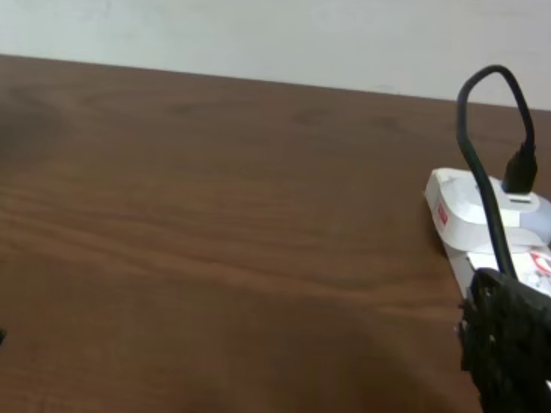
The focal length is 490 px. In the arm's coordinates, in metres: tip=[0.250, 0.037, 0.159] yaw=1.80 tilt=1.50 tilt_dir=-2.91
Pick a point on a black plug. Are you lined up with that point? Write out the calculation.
Black plug: pixel (523, 168)
Spot straight below the gripper: below the image
Error right in the image ≈ 0.215 m
Error up in the image ≈ 0.217 m
Image right, in the arm's axes = (cos(yaw), sin(yaw)) = (cos(1.80), sin(1.80)) = (-0.227, 0.974)
Image up, in the arm's axes = (-sin(yaw), cos(yaw)) = (-0.974, -0.227)
Move = error right × image right + error up × image up = 0.215 × (-0.227, 0.974) + 0.217 × (-0.974, -0.227) = (-0.260, 0.160) m
New position = tip + move = (0.250, 0.037) + (-0.260, 0.160) = (-0.010, 0.197) m
Length of the move = √((-0.260)² + 0.160²) = 0.305 m
Lined up (within 0.02 m)? 0.305 ≥ 0.02, so no
